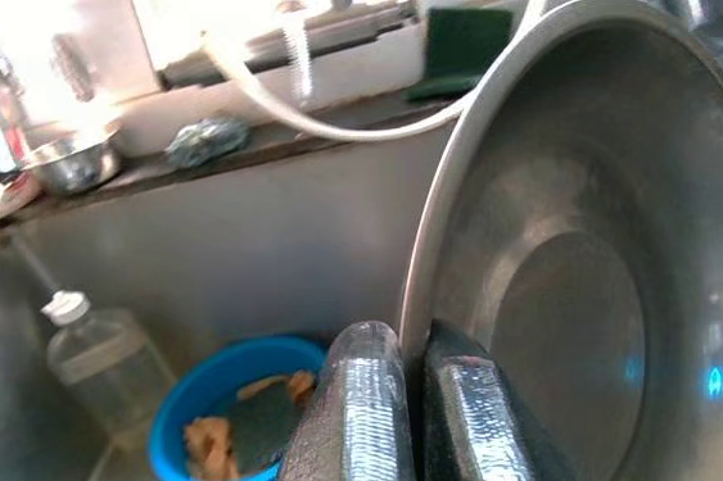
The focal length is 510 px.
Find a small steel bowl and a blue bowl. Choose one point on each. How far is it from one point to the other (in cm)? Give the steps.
Small steel bowl: at (78, 162), depth: about 39.0 cm
Blue bowl: at (203, 393), depth: about 46.2 cm
Difference across the image: about 20.5 cm
Depth difference = 46.2 - 39.0 = 7.2 cm
Distance = sqrt(difference across the image^2 + depth difference^2) = sqrt(20.5^2 + 7.2^2) = 21.7 cm
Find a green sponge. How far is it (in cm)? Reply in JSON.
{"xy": [466, 37], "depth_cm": 36.6}
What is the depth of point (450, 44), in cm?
37.2
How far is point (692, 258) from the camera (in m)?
0.18
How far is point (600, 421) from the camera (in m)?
0.17
